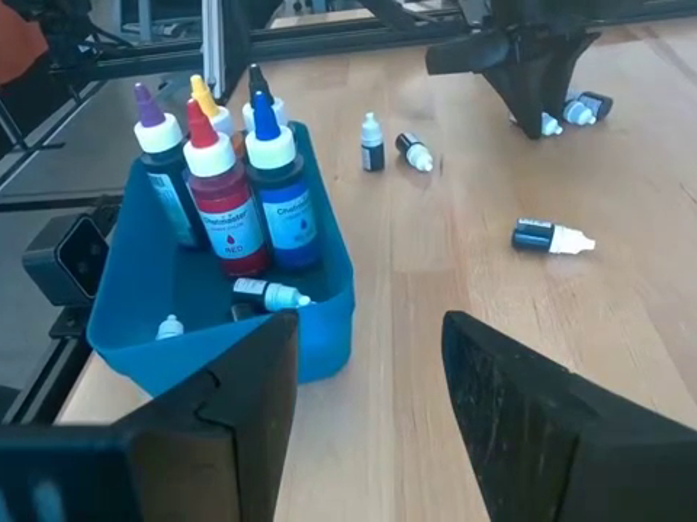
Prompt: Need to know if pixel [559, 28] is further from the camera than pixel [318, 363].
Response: Yes.

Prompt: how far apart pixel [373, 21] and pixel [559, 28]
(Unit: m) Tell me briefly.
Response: Roughly 0.320 metres in a straight line.

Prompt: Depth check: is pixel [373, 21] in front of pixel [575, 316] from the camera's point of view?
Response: No.

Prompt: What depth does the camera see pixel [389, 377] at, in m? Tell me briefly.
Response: About 0.250 metres.

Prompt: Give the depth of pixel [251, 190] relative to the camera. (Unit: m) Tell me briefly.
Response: Estimated at 0.280 metres.

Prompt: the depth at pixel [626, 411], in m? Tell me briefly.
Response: 0.064 metres or so.

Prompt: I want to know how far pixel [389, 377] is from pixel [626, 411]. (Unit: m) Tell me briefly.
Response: Straight line: 0.192 metres.

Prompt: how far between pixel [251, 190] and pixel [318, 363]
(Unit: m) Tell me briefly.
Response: 0.112 metres

